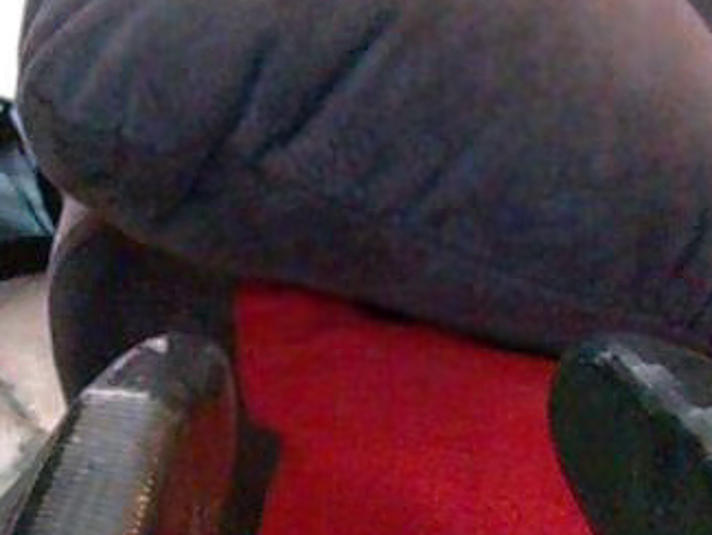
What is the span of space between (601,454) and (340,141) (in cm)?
14.2

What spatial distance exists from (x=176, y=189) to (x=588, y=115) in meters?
0.11

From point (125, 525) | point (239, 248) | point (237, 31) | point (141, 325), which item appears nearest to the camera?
point (125, 525)

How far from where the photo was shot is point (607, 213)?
23.9 centimetres

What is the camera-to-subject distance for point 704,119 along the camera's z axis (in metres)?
0.25

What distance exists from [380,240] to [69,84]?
9.0 centimetres

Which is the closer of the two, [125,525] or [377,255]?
[125,525]

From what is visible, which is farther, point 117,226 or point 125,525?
point 117,226

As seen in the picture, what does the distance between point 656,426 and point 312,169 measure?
157mm

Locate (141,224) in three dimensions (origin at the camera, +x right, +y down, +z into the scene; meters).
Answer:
(-0.060, -0.012, 0.244)

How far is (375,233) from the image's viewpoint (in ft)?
0.77

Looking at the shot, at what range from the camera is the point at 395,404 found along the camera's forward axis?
241 millimetres

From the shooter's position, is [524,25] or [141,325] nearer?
[524,25]

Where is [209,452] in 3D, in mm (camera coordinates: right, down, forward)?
(-15, 19, 87)

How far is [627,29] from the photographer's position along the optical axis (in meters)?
0.25

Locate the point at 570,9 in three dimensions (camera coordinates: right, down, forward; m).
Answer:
(0.058, -0.070, 0.242)

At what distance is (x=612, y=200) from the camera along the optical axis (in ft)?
0.78

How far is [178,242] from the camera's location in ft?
0.81

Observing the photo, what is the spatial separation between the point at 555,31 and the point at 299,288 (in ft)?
0.34

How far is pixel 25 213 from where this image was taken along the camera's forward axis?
39.36 inches

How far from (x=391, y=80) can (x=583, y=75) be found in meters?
0.05

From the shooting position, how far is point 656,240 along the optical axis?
24.6cm

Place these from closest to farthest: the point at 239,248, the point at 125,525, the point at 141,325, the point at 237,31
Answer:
the point at 125,525 → the point at 237,31 → the point at 239,248 → the point at 141,325
